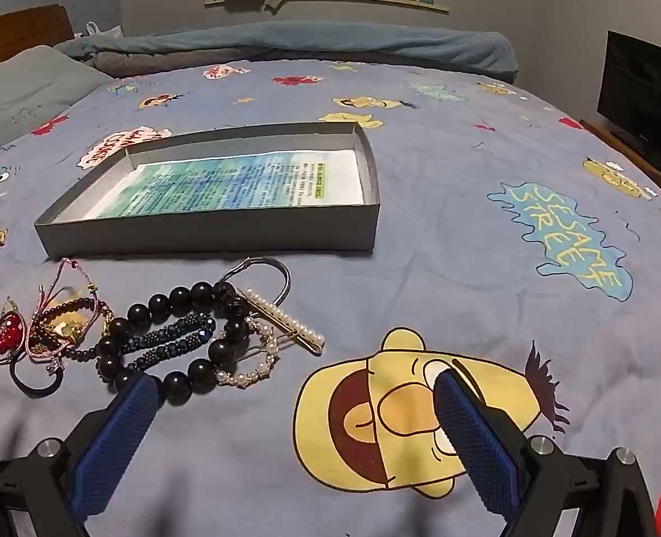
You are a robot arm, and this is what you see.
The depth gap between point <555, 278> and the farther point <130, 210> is 6.6 centimeters.
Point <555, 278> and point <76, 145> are 73.0 centimeters apart.
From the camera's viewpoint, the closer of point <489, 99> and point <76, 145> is point <76, 145>.
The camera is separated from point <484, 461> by 7.3 centimeters.
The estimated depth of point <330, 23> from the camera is 103.1 centimeters.
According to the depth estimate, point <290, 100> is 59.8 centimeters from the camera.
